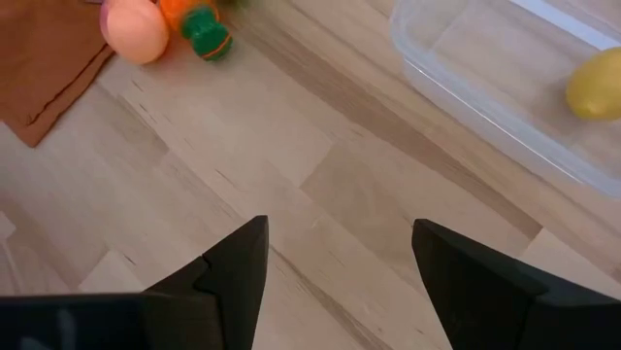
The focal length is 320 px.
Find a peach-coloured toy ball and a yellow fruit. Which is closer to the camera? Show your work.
Peach-coloured toy ball: pixel (134, 29), depth ≈ 24.0 cm
Yellow fruit: pixel (594, 87), depth ≈ 19.9 cm
Depths: 19.9 < 24.0
Closer to the camera: yellow fruit
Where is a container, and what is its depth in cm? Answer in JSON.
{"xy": [495, 52], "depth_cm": 24.3}
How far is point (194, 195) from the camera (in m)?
0.25
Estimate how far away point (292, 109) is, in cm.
25.6
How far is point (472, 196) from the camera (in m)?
0.23
